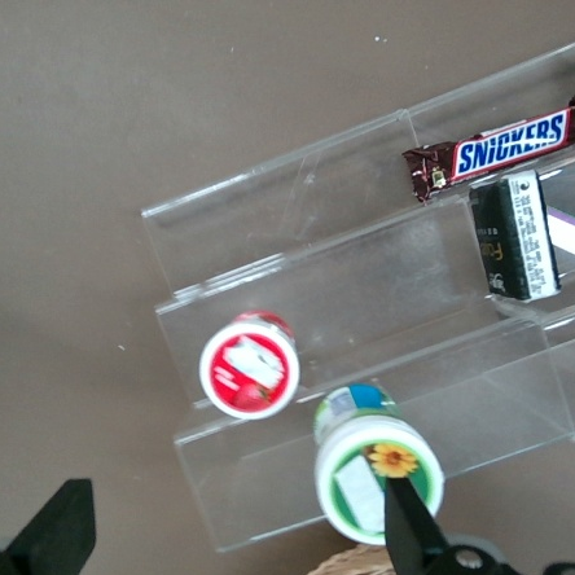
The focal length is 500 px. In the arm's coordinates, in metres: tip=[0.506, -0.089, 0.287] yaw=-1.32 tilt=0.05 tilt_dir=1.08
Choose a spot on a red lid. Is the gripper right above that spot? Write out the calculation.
Red lid: at (249, 365)
Going straight down, the gripper lands at: (265, 386)
Offset right in the picture: about -0.008 m
Offset up in the picture: about 0.012 m
Picture right, in the arm's axes = (cos(yaw), sin(yaw)) = (cos(-1.32), sin(-1.32)) = (0.248, -0.969)
Picture up, in the arm's axes = (-sin(yaw), cos(yaw)) = (0.969, 0.248)
Move = offset right * picture right + offset up * picture up = -0.008 * (0.248, -0.969) + 0.012 * (0.969, 0.248) = (0.010, 0.011) m
Goal = tip + move = (0.506, -0.089) + (0.010, 0.011) = (0.516, -0.078) m
Length of the move = sqrt(0.010^2 + 0.011^2) = 0.015 m
Lined up (within 0.02 m)? 0.015 < 0.02, so yes
